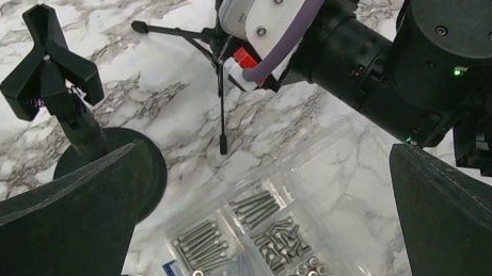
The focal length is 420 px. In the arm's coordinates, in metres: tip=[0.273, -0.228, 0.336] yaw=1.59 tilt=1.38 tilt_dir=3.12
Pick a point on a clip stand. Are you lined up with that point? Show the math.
Clip stand: pixel (34, 86)
Where the gripper would land if it went straight down: (219, 266)
Offset right in the image ~ -0.125 m
Offset up in the image ~ 0.067 m
Image right, in the arm's axes = (cos(yaw), sin(yaw)) = (cos(1.59), sin(1.59)) = (-0.019, 1.000)
Image up, in the arm's axes = (-sin(yaw), cos(yaw)) = (-1.000, -0.019)
Move = offset right * image right + offset up * image up = -0.125 * (-0.019, 1.000) + 0.067 * (-1.000, -0.019) = (-0.065, -0.126) m
Goal = tip + move = (0.273, -0.228) + (-0.065, -0.126) = (0.208, -0.354) m
Length of the move = sqrt((-0.065)**2 + (-0.126)**2) = 0.142 m
Lined up (within 0.02 m)? 0.142 >= 0.02, so no
